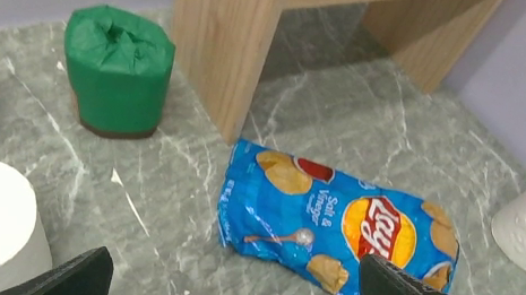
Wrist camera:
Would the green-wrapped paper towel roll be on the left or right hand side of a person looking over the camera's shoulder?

left

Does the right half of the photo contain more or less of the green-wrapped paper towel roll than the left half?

less

